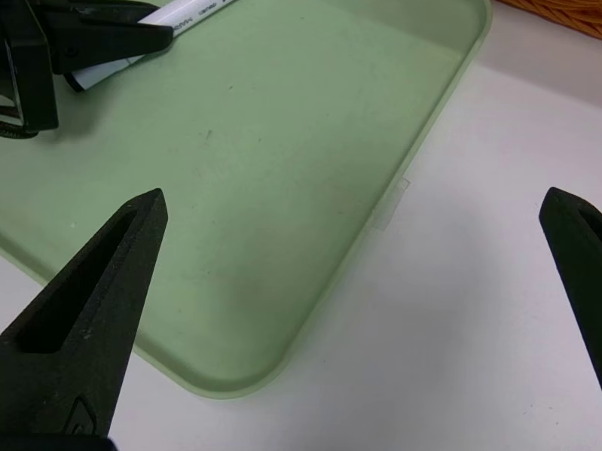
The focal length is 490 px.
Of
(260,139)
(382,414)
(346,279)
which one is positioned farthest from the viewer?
(260,139)

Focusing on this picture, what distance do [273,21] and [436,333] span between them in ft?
0.678

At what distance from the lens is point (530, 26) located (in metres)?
0.277

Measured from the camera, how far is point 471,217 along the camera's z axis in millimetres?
240

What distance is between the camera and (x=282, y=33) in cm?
29.5

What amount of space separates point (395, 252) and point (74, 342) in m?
0.183

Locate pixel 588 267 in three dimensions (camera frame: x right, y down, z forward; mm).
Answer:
(57, 8, 96)

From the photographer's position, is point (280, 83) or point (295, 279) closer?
point (295, 279)

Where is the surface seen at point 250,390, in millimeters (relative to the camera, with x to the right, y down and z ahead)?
(-23, 74, 218)

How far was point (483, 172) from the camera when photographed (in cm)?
24.8

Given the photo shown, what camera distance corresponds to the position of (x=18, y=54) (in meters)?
0.216

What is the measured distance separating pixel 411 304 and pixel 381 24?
167 mm

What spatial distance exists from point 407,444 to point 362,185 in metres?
0.123

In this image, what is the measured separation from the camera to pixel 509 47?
0.273 metres

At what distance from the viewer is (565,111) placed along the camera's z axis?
254 mm

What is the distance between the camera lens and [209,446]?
0.217 metres

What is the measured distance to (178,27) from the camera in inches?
11.71

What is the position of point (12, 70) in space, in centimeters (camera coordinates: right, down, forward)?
(-13.1, -7.1, 22.3)

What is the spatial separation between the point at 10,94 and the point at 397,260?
0.674 feet

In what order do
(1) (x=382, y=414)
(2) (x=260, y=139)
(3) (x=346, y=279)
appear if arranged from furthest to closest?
(2) (x=260, y=139) → (3) (x=346, y=279) → (1) (x=382, y=414)

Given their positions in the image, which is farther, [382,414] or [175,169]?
[175,169]

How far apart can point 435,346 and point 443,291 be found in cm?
2.6

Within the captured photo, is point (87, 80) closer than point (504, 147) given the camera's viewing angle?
No
